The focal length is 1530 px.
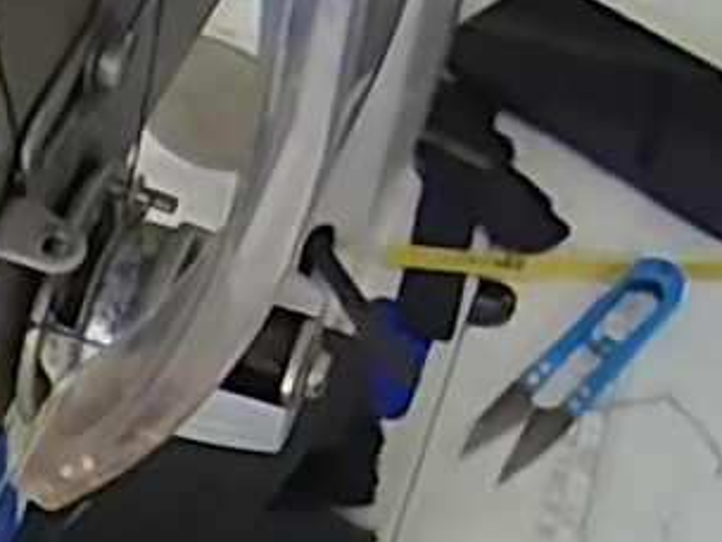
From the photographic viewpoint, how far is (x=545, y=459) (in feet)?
1.725

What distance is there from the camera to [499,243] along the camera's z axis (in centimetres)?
59.5

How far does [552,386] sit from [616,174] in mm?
114

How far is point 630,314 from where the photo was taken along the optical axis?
0.569 metres

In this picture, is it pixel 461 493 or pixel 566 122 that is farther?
pixel 566 122

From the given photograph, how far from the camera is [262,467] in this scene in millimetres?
488

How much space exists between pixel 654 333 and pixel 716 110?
124 mm

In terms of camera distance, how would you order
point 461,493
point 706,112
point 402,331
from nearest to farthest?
1. point 461,493
2. point 402,331
3. point 706,112

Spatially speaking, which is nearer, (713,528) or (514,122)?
(713,528)

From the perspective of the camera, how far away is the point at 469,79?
0.654 m

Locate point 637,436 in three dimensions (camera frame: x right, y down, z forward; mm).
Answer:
(96, 57, 537)

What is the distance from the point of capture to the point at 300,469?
19.70 inches

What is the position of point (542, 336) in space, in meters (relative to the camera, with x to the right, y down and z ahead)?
(0.067, 0.024, 0.568)

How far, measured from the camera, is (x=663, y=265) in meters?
0.582

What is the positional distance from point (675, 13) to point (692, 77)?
4.8cm

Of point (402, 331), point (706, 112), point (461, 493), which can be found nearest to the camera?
point (461, 493)

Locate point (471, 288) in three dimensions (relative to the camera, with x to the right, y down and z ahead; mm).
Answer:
(41, 7, 579)

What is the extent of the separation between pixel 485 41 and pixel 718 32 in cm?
10.0

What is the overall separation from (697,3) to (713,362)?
20.4 cm

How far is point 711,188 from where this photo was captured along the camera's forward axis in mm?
609

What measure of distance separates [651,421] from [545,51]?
19.8 centimetres

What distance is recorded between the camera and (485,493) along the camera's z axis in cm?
51.5

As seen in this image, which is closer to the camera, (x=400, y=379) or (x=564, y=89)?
(x=400, y=379)
